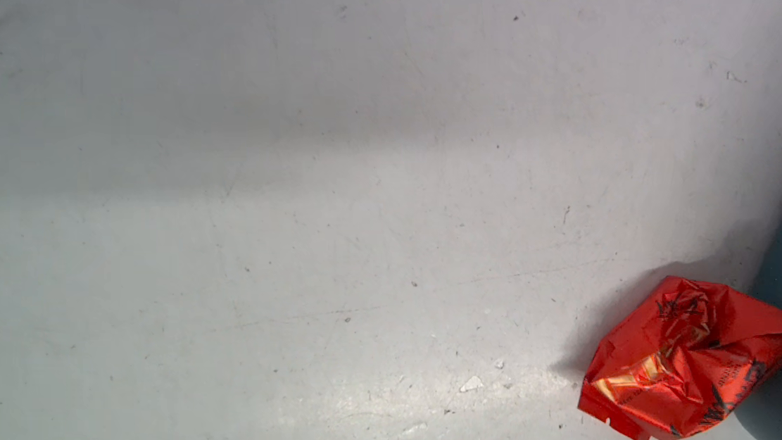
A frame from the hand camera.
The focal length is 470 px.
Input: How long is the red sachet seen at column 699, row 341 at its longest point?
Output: 7.4 centimeters
